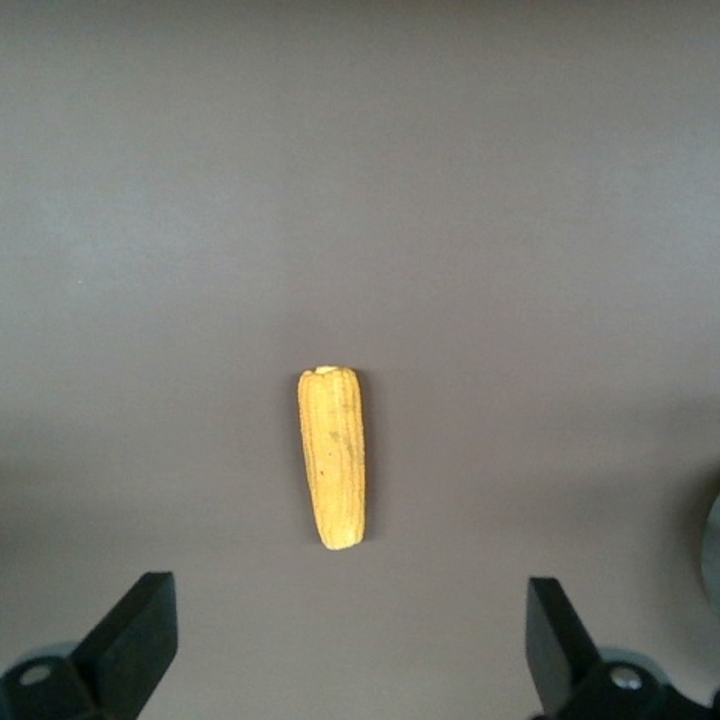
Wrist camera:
Q: Lining up with the corn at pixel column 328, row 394 — what's the left/right and up/down move for the gripper, in mm?
A: It needs 41 millimeters left and 6 millimeters up.
Q: How far ahead of the fingertips is the corn, measured along the gripper's pointing direction, in mm?
A: 319 millimeters.
